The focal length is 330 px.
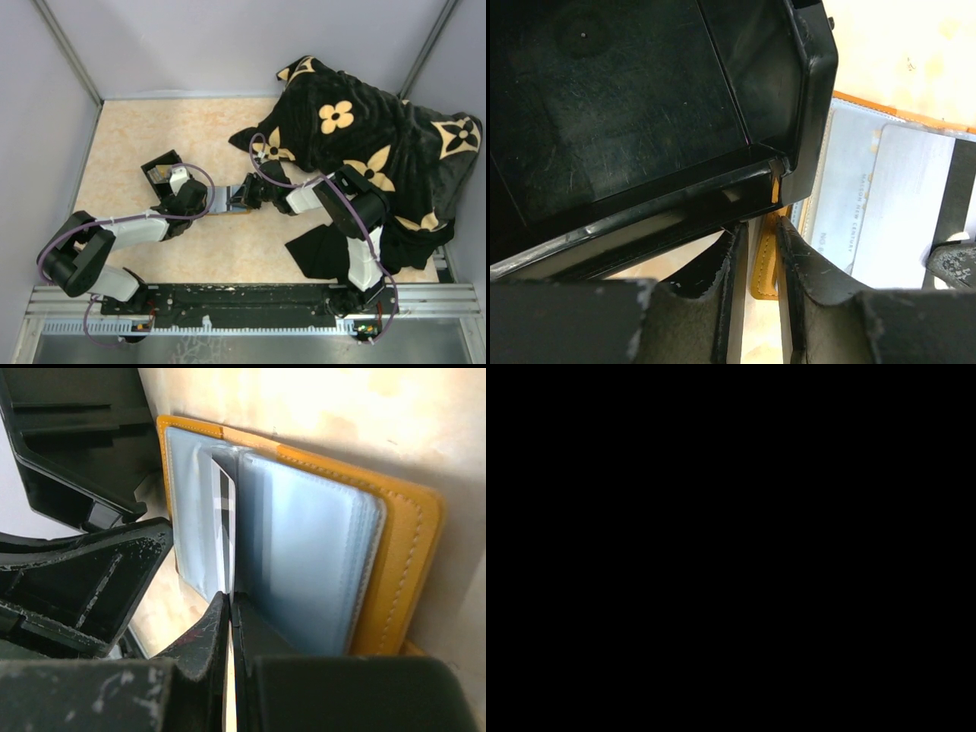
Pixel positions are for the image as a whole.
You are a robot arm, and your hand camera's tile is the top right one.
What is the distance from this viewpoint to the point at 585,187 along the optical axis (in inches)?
5.57

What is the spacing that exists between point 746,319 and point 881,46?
5.97 inches

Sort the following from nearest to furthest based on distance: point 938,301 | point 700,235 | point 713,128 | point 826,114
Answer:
point 938,301, point 826,114, point 700,235, point 713,128

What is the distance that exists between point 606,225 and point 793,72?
0.232 ft

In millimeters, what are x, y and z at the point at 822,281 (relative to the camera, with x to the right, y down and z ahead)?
(22, 24, 78)

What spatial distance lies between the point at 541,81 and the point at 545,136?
0.022m

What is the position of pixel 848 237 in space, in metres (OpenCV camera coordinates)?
(0.059, 0.028, 0.163)

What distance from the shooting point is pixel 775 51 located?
89mm

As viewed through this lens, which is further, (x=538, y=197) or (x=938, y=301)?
(x=538, y=197)

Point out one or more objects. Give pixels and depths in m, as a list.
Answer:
- silver credit card (908, 205): 0.167 m
- table (965, 53): 0.168 m
- black box (624, 99): 0.142 m

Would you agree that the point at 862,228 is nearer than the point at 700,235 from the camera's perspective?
No

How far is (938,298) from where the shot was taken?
0.031 meters

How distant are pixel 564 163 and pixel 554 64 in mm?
40

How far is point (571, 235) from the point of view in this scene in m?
0.102

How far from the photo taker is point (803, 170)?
108mm

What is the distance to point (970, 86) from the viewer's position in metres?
0.170

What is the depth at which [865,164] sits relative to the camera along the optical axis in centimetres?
16.2

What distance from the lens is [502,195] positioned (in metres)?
0.133
